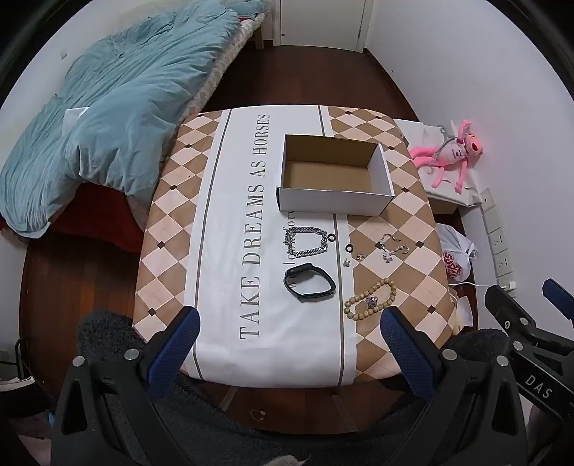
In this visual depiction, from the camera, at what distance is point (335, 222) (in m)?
0.365

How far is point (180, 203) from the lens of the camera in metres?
0.373

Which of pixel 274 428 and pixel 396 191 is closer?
pixel 396 191

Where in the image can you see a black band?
(309, 284)

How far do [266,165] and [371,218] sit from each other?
21.8 cm

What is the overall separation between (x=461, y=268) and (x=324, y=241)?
0.599 meters

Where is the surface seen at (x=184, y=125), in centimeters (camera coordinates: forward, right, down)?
(45.8, -26.6, -30.1)

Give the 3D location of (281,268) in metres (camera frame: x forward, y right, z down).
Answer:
(0.336, -0.011, 0.038)

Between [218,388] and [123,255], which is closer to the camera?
[218,388]

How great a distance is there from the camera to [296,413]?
599 mm

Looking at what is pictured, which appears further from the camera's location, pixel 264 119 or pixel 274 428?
pixel 274 428

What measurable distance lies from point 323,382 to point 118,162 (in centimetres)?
52.9

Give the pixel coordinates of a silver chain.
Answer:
(308, 242)

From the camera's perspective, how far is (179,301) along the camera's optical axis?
312mm

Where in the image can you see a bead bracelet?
(369, 299)

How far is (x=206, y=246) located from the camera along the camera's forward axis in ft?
1.134

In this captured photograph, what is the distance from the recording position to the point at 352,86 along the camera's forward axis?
125.4cm

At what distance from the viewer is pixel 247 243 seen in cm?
34.9

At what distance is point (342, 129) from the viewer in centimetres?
44.9

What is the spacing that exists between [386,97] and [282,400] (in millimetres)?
1870

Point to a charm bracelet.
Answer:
(387, 256)
